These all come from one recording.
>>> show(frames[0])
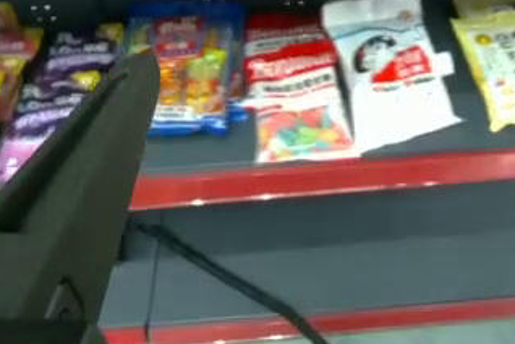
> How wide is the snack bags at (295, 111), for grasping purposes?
12.0 centimeters, roughly.
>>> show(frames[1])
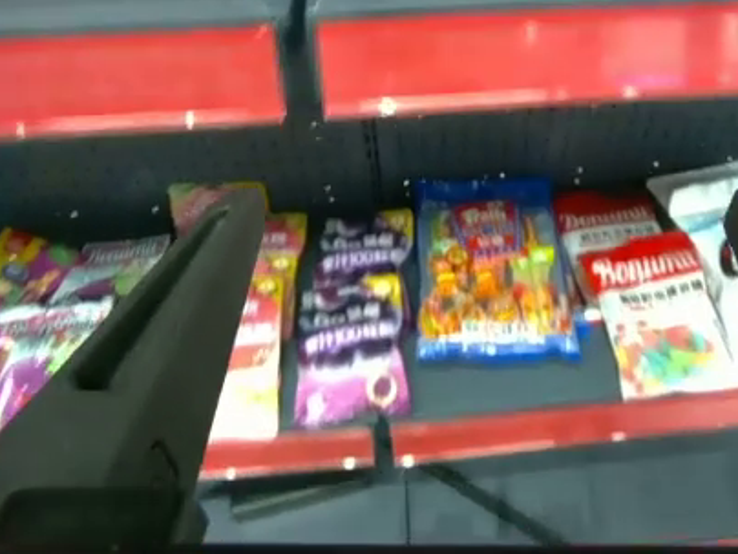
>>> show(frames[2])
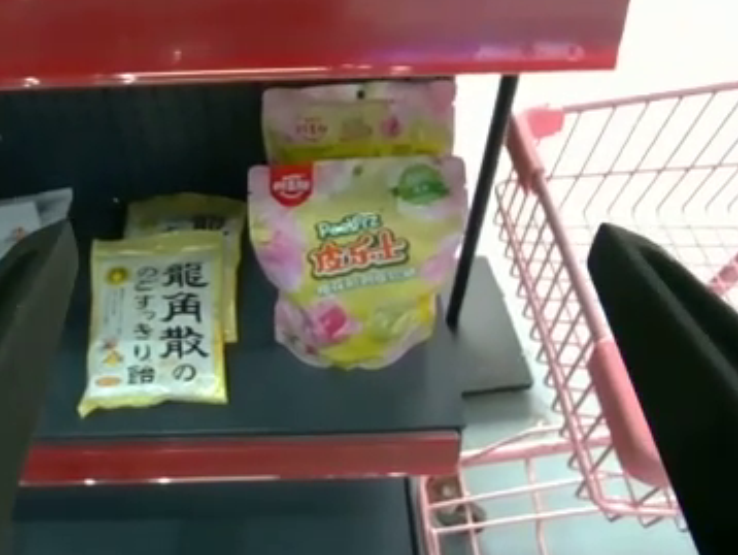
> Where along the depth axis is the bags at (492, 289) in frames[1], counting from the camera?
Maybe 61.5 centimeters.
